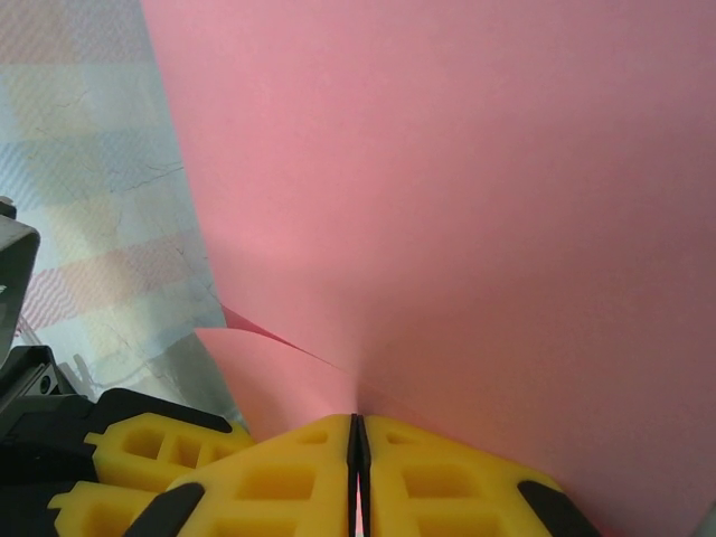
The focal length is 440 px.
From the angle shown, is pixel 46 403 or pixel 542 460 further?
pixel 46 403

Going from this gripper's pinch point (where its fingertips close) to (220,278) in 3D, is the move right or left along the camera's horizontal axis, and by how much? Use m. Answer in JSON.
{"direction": "left", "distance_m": 0.036}

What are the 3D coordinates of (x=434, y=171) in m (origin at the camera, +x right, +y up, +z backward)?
(0.011, 0.014, -0.061)

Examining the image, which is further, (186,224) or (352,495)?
(186,224)

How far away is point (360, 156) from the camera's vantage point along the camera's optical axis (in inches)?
2.71

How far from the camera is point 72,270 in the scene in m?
0.248

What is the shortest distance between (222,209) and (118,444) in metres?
0.071

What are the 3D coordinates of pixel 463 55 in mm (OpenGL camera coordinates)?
(13, 26, -53)

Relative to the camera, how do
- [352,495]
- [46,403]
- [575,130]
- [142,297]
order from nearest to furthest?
[575,130] → [352,495] → [46,403] → [142,297]

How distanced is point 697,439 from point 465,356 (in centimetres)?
2.9

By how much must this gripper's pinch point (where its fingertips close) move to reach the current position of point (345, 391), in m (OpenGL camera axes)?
(-0.003, 0.009, 0.000)

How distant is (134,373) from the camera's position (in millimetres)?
224

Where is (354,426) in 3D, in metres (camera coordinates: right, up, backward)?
(0.000, -0.029, -0.081)

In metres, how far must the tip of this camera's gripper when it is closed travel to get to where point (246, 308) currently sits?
0.042

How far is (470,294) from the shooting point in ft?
0.208

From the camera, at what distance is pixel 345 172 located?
0.237ft

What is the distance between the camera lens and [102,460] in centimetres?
11.2

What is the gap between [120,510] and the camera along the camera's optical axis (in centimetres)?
10.3

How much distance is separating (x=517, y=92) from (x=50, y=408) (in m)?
0.137

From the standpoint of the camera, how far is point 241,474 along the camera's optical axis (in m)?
0.065

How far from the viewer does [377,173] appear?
0.068 m

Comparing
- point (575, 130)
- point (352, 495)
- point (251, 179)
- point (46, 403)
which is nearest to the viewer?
point (575, 130)

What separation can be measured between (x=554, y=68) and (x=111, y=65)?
12.4cm

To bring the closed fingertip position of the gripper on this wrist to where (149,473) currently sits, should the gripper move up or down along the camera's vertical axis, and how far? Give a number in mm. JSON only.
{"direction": "down", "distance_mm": 18}

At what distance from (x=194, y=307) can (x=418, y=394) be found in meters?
0.088

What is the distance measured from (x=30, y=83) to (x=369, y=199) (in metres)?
0.191

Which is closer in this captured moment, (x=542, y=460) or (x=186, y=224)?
(x=542, y=460)
